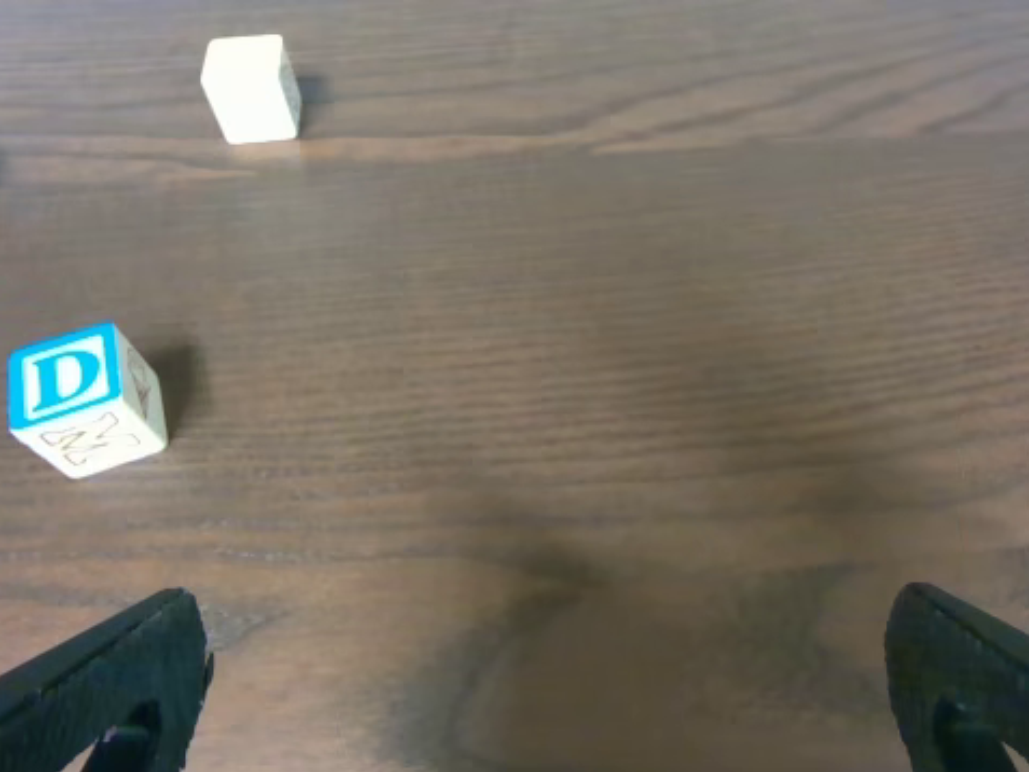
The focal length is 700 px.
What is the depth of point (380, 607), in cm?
19.1
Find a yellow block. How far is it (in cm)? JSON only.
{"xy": [251, 87], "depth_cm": 27.5}
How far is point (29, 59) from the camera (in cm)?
32.8
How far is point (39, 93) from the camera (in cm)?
31.4
